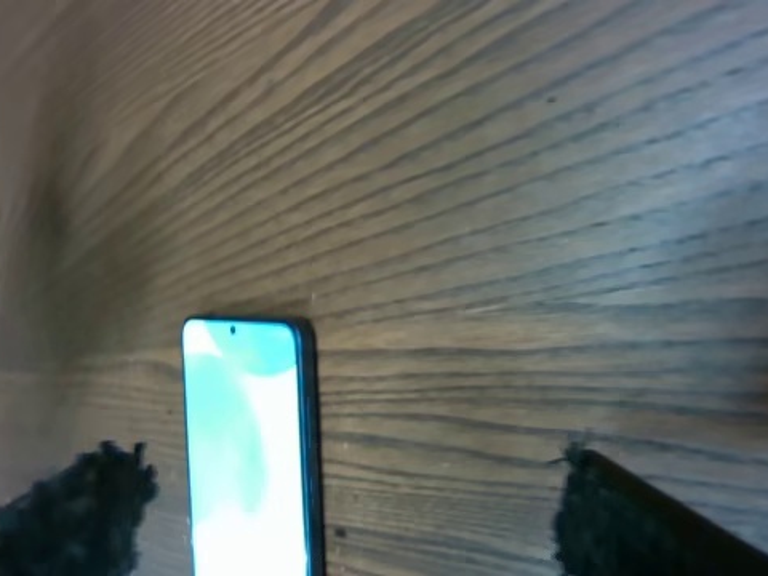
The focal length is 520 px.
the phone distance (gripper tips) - 12 centimeters
